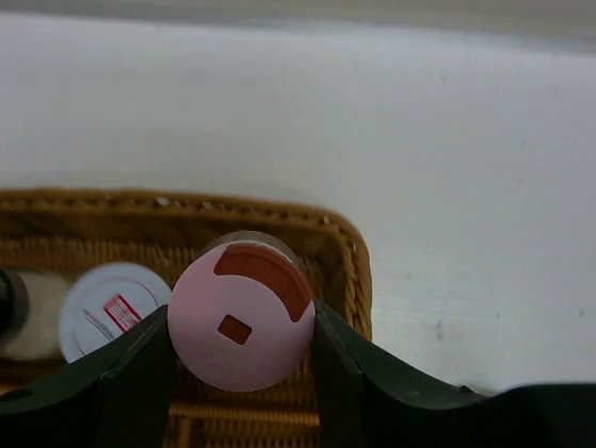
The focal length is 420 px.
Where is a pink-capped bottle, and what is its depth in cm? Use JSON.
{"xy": [235, 351], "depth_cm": 13.4}
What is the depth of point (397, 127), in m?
0.34
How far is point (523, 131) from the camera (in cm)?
33.8
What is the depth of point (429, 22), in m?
0.37
